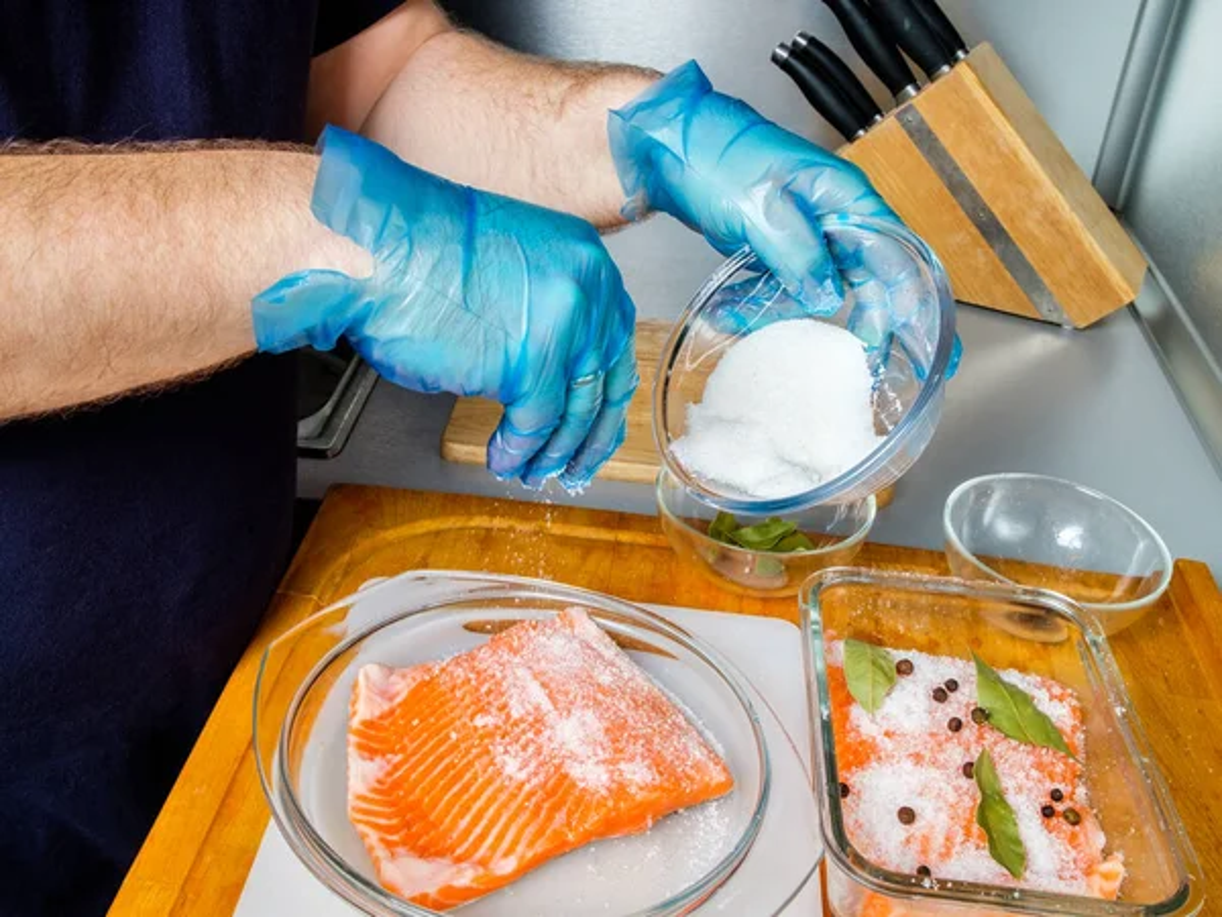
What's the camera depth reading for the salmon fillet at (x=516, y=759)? About 805 mm.
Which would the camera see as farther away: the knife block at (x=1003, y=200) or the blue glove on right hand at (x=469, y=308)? The knife block, I'd say.
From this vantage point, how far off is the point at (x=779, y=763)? The camera is 820 mm from the point at (x=779, y=763).
